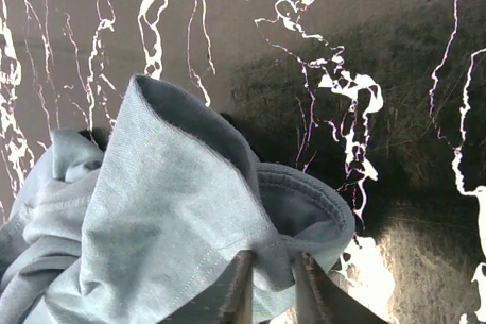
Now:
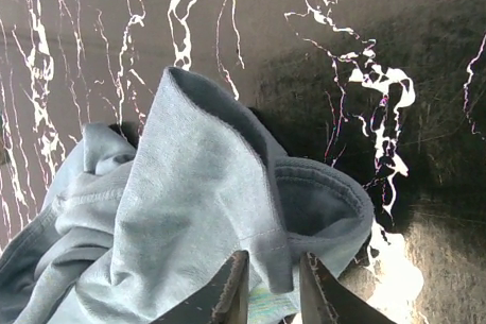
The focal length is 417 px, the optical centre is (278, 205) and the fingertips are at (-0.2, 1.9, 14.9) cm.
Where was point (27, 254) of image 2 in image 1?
out of view
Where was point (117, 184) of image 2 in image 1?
[87, 191]
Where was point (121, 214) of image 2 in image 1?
[87, 223]
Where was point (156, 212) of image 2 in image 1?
[123, 222]
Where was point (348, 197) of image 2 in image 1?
[321, 201]
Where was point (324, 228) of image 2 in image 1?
[298, 233]
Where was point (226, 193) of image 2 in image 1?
[196, 204]
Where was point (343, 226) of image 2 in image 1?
[319, 230]
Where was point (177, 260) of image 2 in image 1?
[149, 268]
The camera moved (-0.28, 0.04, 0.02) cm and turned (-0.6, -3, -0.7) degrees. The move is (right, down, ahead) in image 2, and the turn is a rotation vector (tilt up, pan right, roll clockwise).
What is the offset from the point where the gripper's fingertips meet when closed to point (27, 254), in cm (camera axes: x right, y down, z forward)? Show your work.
In image 1: out of view, so can't triangulate
Depth ≈ 28.9 cm
Right of the camera ≈ -17.6 cm
Down from the camera ≈ 3.4 cm
From the fingertips = (right, down, depth) - fingertips = (-17.6, 3.4, 28.9) - (-0.2, 1.9, 14.9) = (-17.4, 1.5, 14.0) cm
Between the fingers? no
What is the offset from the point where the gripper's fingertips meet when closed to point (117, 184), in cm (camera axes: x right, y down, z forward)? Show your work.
In image 1: (87, 191)
Lens distortion: small
Without the rotation = (87, 191) rotated by (0.6, 3, 0.7) degrees = (113, 185)
Shift in x = 113 - 117 = -4 px, too small to triangulate
Depth ≈ 25.7 cm
Right of the camera = (x - centre x) × depth / focal length = (117 - 278) × 25.7 / 417 = -9.9 cm
Down from the camera = (y - centre y) × depth / focal length = (184 - 205) × 25.7 / 417 = -1.3 cm
From the fingertips = (right, down, depth) - fingertips = (-9.9, -1.3, 25.7) - (-0.2, 1.9, 14.9) = (-9.7, -3.2, 10.8) cm
Between the fingers? no
